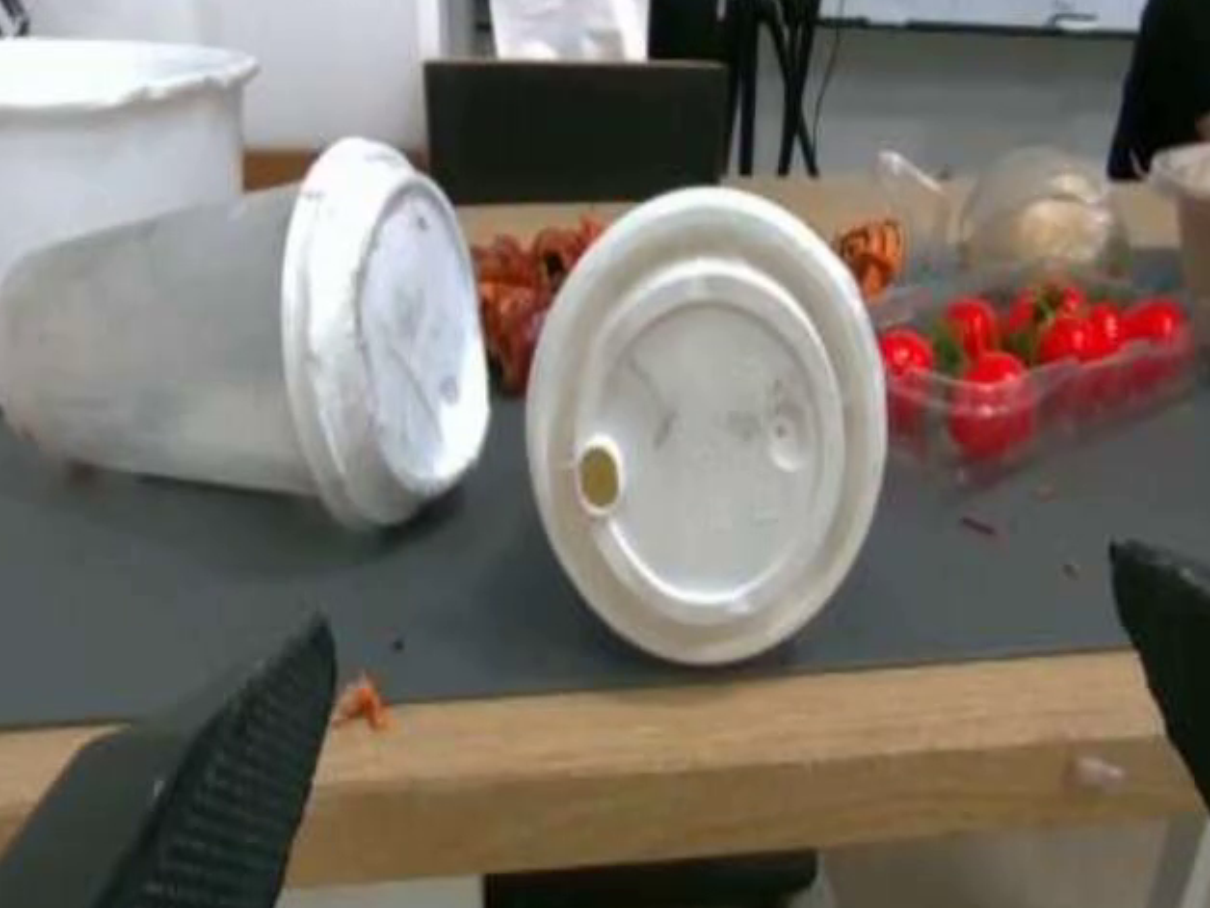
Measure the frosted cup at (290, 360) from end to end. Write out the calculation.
Actual size ≈ 15.3 cm
Endpoints: (46, 450), (474, 294)
Size in the image = sqrt((474 - 46)^2 + (450 - 294)^2) = 456 px
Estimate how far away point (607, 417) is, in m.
0.223
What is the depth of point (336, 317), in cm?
25.2
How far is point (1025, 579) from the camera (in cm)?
29.1
